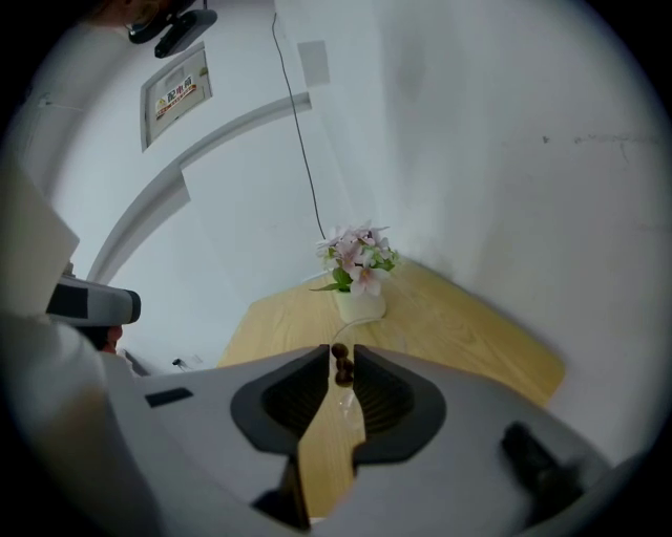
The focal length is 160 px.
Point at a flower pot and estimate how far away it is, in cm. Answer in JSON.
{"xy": [364, 306], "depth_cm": 30.7}
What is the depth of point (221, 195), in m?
0.600
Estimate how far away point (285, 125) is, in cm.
55.1
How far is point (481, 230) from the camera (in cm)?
22.5
